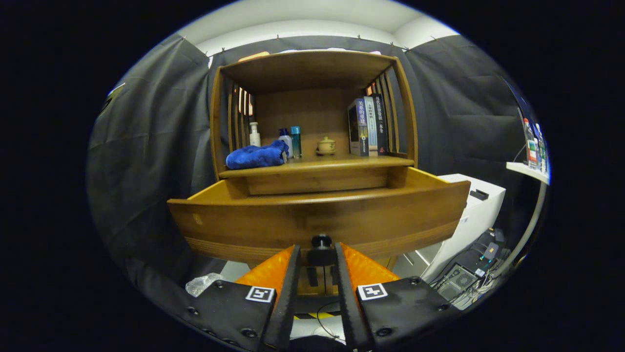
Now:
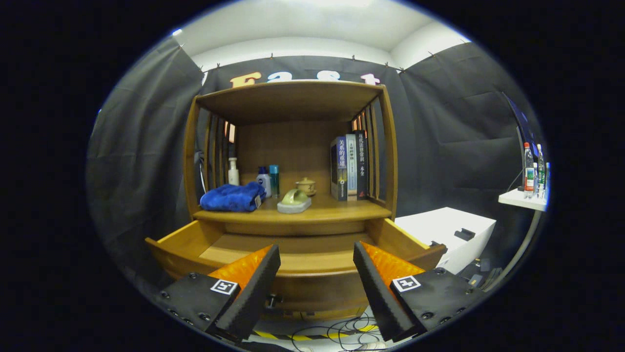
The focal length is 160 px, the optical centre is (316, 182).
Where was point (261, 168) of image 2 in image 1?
[282, 130]
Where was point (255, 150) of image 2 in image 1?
[274, 116]
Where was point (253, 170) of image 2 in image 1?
[273, 135]
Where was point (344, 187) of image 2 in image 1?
[366, 143]
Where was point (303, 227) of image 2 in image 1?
[329, 181]
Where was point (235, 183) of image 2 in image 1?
[257, 145]
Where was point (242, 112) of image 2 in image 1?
[262, 80]
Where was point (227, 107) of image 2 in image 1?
[248, 75]
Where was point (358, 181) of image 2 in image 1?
[378, 137]
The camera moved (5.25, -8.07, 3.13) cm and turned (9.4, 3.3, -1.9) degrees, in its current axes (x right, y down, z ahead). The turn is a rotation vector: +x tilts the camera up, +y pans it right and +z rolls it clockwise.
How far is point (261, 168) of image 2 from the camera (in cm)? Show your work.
Same point in image 1: (282, 130)
Lens distortion: too large to triangulate
Depth by eye ≈ 63.5 cm
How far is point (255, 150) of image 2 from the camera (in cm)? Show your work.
Same point in image 1: (274, 116)
Lens distortion: too large to triangulate
Depth by eye ≈ 69.8 cm
